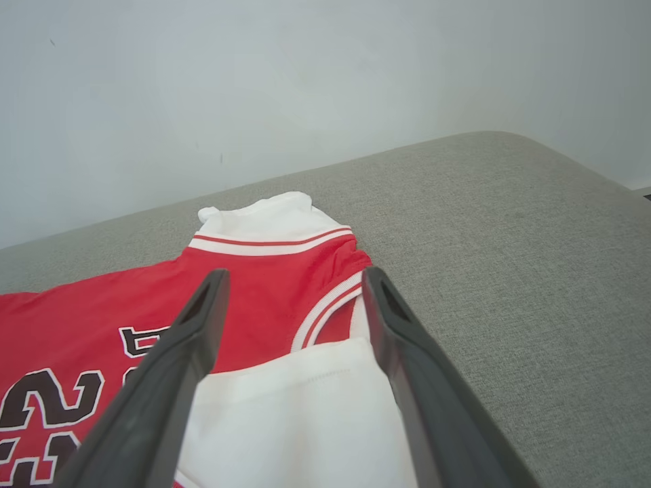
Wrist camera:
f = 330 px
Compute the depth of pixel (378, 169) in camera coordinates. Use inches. Roughly 16.2 inches from the viewpoint.
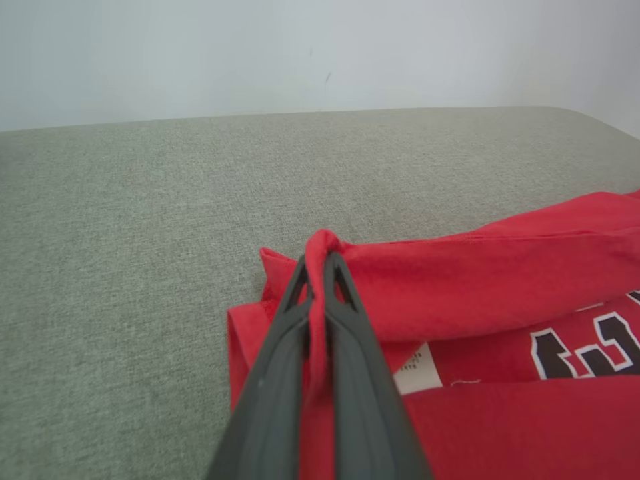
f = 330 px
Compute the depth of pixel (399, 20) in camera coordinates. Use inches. Roughly 19.4 inches from the viewpoint.
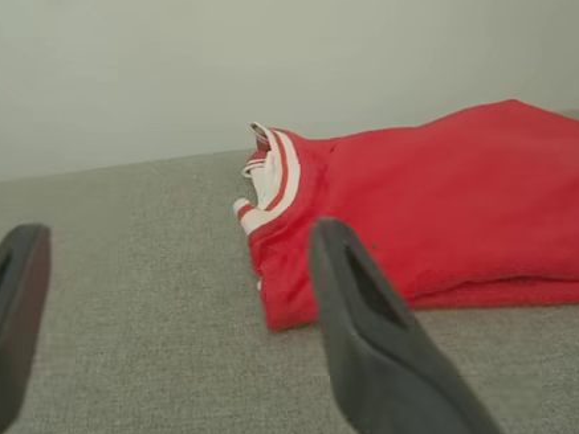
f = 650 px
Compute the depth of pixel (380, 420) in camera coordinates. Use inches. Roughly 3.2 inches from the viewpoint.
